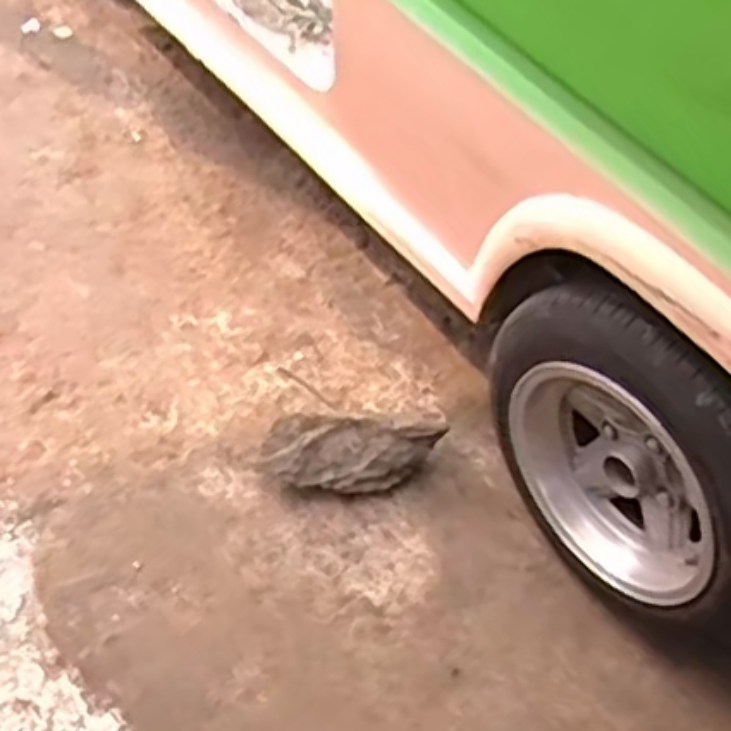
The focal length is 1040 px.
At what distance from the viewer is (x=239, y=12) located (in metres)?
1.683

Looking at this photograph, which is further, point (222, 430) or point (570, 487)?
point (222, 430)

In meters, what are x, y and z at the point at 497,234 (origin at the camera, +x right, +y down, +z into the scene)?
(0.162, -0.158, 1.292)

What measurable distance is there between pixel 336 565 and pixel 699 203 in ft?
2.473

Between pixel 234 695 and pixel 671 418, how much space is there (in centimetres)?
68.8

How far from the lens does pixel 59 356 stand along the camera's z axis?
167.5cm

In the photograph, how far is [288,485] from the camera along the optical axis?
153.8 centimetres

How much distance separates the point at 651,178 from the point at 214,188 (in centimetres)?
98.8

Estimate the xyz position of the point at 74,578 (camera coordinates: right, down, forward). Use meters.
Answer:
(-0.422, 0.310, 1.480)

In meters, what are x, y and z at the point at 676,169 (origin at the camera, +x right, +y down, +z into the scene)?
(0.308, -0.192, 1.050)

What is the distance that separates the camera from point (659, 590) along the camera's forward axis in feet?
4.336

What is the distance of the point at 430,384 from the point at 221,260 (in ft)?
1.419

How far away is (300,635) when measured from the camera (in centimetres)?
144.9

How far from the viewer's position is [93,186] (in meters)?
1.874

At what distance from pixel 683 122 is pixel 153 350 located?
37.46 inches

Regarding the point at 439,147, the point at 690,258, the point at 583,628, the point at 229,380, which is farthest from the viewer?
the point at 229,380

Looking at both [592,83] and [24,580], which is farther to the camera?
[24,580]

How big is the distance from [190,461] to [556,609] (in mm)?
596

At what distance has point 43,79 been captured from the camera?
2.018 meters

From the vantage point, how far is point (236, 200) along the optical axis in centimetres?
186.5

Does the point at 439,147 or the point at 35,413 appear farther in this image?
the point at 35,413

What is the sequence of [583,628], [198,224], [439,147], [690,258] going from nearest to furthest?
[690,258]
[439,147]
[583,628]
[198,224]

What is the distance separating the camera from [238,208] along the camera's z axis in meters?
1.856
